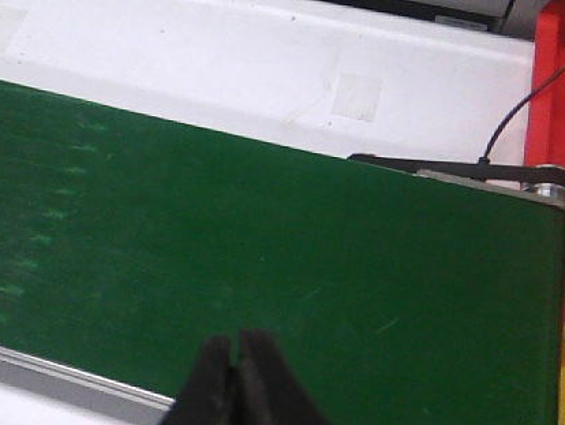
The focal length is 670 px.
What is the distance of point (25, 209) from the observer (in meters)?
0.34

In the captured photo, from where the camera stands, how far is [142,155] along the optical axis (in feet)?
1.17

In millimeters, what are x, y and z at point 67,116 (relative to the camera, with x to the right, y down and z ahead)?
(-121, -54, 368)

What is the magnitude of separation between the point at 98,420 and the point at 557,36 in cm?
38.2

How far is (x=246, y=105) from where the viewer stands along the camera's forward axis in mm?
466

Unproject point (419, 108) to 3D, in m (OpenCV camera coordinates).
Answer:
(0.094, -0.071, 0.467)

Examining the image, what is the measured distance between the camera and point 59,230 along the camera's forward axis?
0.33 metres

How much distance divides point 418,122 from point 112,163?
0.21m

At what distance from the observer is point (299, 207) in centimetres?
34.2

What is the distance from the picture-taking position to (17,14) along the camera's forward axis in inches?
20.08

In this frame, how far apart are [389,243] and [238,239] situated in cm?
7.5

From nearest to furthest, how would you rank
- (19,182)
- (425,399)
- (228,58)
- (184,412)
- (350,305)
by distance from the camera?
(184,412)
(425,399)
(350,305)
(19,182)
(228,58)

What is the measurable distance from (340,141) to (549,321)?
0.614 feet

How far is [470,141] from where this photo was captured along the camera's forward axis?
1.486ft

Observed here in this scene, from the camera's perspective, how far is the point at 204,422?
83 millimetres

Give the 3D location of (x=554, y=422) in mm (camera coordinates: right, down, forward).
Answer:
(113, 88, 290)

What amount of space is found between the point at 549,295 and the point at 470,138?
0.523 feet

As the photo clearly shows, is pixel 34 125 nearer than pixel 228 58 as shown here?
Yes

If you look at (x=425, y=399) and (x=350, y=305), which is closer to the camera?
(x=425, y=399)

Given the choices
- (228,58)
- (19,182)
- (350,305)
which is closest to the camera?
(350,305)

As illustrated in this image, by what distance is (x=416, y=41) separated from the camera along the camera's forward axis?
1.639 ft

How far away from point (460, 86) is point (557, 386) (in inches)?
9.51
